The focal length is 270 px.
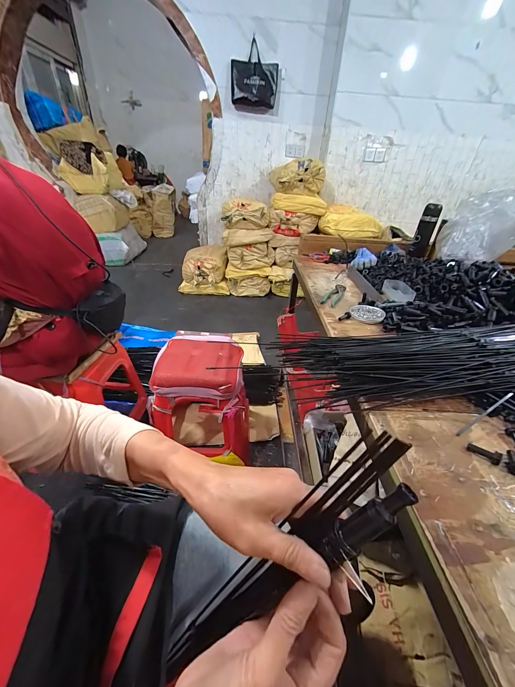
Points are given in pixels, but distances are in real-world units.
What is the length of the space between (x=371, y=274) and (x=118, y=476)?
0.929 metres

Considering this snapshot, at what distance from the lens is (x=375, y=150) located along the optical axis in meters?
2.073

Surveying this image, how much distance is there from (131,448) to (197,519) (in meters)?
0.187

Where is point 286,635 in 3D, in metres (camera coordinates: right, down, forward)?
(0.020, 0.201, 0.184)

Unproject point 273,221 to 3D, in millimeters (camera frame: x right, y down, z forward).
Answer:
(128, -947, 2078)

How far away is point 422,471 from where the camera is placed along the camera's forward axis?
1.177 ft

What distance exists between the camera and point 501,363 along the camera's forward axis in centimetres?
47.4

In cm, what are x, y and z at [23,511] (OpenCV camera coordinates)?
(-17.3, 12.4, 19.8)

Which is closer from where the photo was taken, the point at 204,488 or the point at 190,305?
the point at 204,488

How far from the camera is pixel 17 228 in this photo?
0.637m

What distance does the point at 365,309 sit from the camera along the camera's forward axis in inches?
28.91

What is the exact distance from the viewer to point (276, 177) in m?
1.969

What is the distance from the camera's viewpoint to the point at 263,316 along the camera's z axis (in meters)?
2.155

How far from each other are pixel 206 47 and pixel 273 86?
1.704 feet

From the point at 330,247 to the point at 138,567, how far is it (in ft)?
3.748

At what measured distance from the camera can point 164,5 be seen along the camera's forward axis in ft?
5.618

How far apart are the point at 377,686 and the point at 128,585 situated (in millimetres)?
814

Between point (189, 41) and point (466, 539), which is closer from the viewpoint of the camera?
point (466, 539)

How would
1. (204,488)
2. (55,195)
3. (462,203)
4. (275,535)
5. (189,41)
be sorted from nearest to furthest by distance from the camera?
(275,535)
(204,488)
(55,195)
(462,203)
(189,41)

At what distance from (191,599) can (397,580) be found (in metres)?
0.779

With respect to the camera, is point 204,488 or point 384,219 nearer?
point 204,488

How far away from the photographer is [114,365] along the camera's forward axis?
106.0 centimetres

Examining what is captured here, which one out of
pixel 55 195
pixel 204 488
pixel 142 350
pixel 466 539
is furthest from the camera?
pixel 142 350
